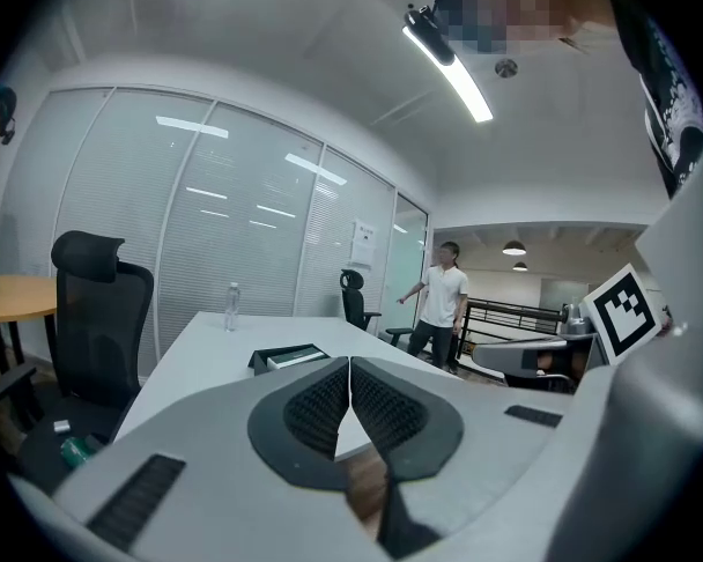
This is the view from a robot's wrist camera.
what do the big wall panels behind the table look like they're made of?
glass
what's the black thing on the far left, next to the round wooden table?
an office chair
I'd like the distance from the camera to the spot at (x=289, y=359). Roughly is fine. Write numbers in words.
forty-five centimetres
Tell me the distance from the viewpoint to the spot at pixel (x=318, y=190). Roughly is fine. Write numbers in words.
one hundred forty-nine centimetres
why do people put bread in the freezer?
freezing it keeps it from going stale or moldy for much longer.
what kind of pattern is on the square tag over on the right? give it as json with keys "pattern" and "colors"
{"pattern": "blocky square marker", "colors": ["black", "white"]}
